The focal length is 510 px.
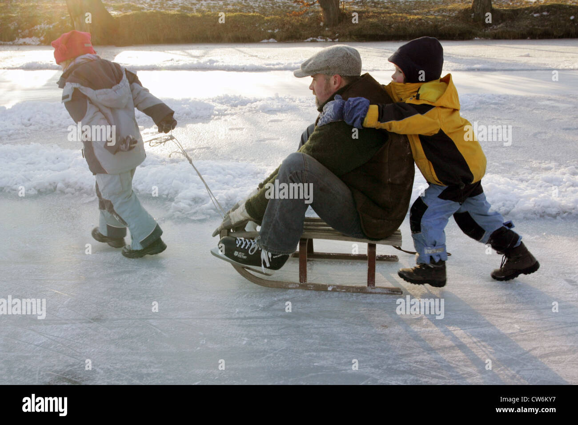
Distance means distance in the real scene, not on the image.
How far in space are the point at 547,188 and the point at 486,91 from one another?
3.79 meters

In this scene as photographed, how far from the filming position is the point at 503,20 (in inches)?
655

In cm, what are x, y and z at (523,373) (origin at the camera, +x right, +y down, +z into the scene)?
(91, 62, 195)

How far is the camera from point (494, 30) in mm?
15578

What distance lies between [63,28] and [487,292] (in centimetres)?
1755

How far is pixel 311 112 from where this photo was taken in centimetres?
604

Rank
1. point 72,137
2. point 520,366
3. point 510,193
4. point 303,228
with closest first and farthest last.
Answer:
point 520,366 < point 303,228 < point 510,193 < point 72,137

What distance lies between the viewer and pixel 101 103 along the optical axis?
8.74 ft

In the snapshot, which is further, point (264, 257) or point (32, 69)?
point (32, 69)

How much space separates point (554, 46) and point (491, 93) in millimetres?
7188

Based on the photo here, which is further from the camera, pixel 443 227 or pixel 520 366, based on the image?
pixel 443 227

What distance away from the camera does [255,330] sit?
2.24 metres

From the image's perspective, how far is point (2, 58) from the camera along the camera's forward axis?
11.9 meters

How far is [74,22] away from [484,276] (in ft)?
48.5

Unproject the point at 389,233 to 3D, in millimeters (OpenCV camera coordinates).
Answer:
(473, 99, 2377)

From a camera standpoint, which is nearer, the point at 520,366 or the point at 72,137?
the point at 520,366

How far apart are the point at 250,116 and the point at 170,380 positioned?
4.38 meters

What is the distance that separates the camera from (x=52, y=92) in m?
7.74

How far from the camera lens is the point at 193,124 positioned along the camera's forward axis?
575 cm

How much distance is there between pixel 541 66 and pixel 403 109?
8.28 meters

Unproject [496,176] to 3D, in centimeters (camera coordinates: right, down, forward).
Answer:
(158, -27, 384)

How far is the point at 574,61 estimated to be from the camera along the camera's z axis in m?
9.78

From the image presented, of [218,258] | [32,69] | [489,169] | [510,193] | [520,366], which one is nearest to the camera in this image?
[520,366]
